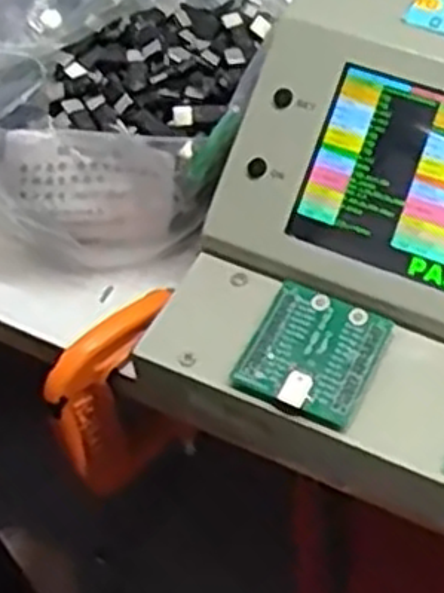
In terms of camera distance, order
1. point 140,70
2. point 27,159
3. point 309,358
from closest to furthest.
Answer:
point 309,358, point 27,159, point 140,70

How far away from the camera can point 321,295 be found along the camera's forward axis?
1.005ft

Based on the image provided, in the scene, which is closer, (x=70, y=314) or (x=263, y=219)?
(x=263, y=219)

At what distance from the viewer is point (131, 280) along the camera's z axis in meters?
0.353

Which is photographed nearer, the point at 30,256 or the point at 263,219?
the point at 263,219

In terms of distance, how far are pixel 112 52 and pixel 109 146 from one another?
0.065m

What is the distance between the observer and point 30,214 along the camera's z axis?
339mm

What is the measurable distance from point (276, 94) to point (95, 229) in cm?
8.8

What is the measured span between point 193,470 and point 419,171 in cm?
94.4

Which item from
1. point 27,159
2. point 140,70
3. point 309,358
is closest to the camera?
point 309,358

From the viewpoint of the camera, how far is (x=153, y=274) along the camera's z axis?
0.354 metres

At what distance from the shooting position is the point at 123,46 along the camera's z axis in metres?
0.372

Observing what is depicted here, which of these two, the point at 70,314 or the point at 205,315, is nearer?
the point at 205,315

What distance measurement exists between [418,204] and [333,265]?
0.035m

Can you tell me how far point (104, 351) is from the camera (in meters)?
0.324

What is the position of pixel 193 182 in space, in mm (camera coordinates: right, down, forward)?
(-10, -41, 331)

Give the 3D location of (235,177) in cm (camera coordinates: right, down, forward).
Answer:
(0.5, -4.1, 32.0)

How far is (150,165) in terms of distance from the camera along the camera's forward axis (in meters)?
0.330

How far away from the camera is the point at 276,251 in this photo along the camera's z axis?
314 mm

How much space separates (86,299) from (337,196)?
0.343 feet

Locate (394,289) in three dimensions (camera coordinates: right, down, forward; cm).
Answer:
(5.6, -0.2, 30.0)

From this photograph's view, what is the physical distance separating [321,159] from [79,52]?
4.90 inches

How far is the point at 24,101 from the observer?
0.359 metres
